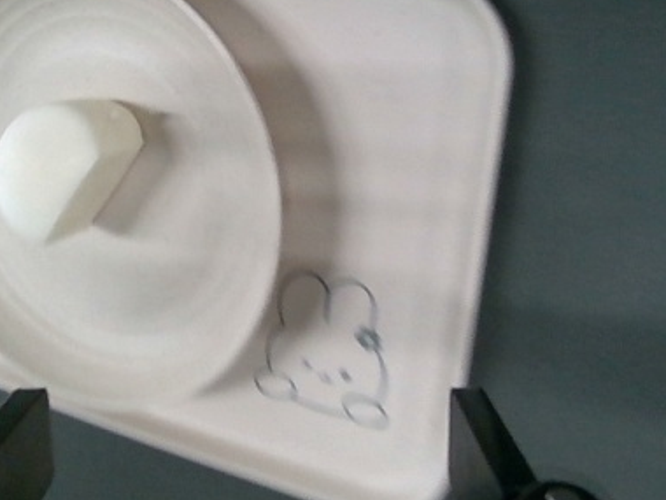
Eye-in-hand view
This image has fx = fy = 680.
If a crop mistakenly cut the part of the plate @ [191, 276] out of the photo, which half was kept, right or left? Right
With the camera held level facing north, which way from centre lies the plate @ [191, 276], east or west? West
